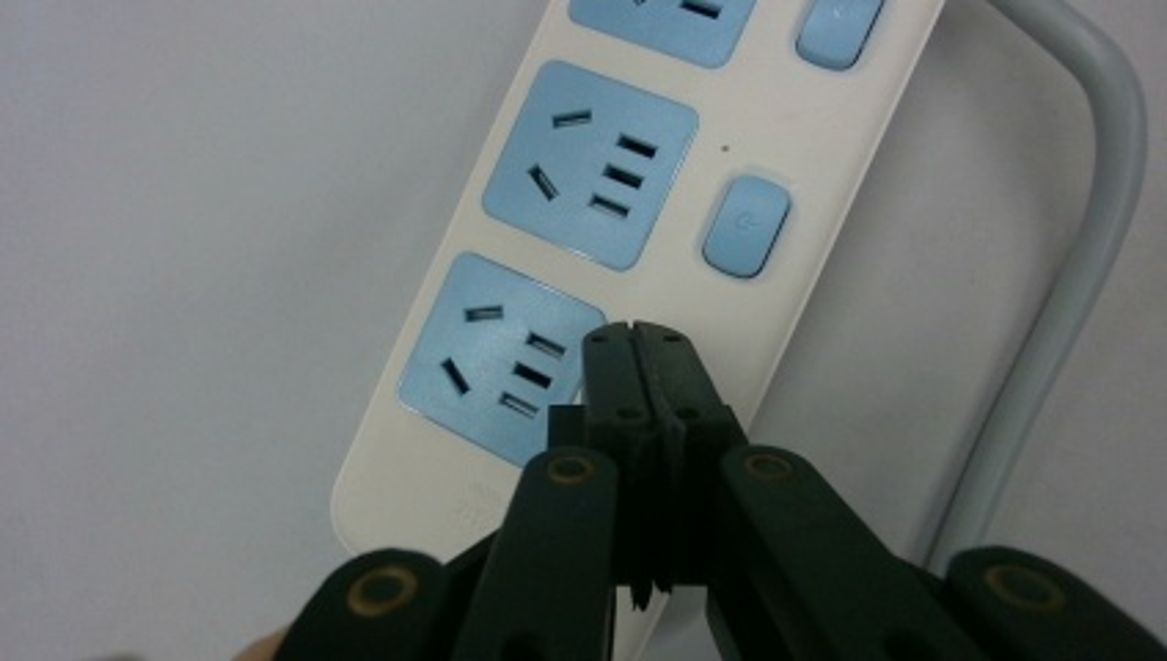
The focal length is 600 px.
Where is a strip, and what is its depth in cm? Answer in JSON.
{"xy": [609, 172], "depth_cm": 11.6}
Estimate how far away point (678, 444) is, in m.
0.073
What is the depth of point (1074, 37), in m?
0.111
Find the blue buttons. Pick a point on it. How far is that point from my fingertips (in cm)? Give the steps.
Where the fingertips would meet: at (637, 364), depth ≈ 11.2 cm
Blue buttons: at (747, 224), depth ≈ 10.9 cm
Ahead = object depth - fingertip depth = 10.9 - 11.2 = -0.3 cm
Right of the fingertips ≈ 2.0 cm
Down from the fingertips ≈ -2.6 cm
Distance = √(ahead² + right² + down²) = √((-0.3)² + 2.0² + (-2.6)²) = 3.3 cm
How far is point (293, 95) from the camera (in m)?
0.166
